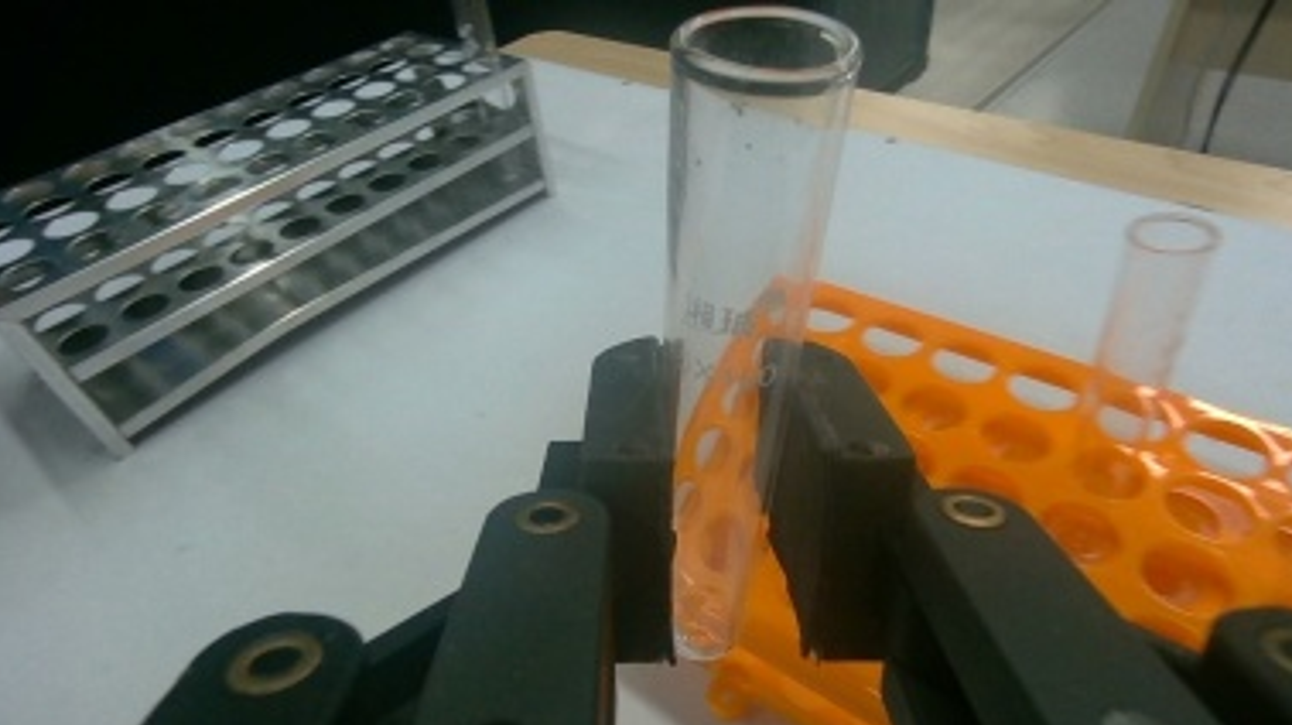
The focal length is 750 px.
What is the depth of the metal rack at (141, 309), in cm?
31.4
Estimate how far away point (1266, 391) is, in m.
0.26
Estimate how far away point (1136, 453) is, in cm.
18.5
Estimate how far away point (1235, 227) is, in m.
0.33
